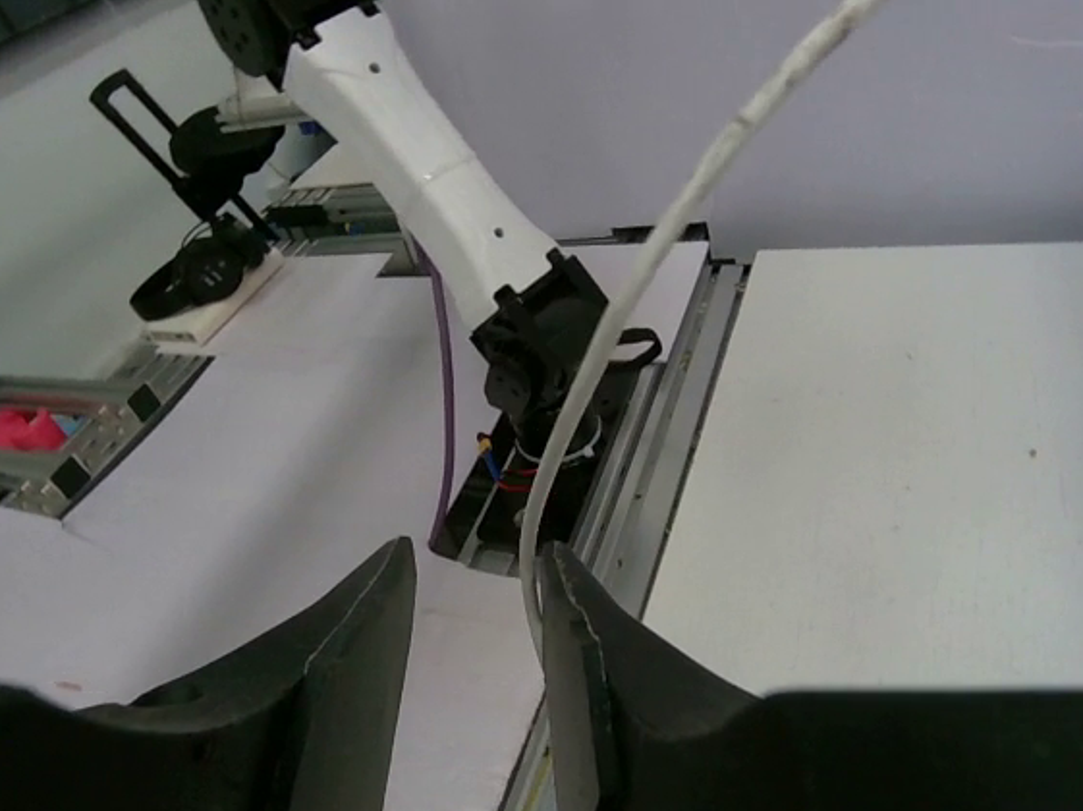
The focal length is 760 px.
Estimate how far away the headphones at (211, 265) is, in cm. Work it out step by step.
Actual size ~ 15.2 cm
Edges: (154, 320), (249, 230)
Size in pixels = sqrt((249 - 154)**2 + (320 - 230)**2) = 131 px
Distance from the camera = focal length * actual size / size in pixels = 760 * 15.2 / 131 = 88.2 cm
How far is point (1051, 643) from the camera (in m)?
0.39
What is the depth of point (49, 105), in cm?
211.7
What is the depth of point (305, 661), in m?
0.09
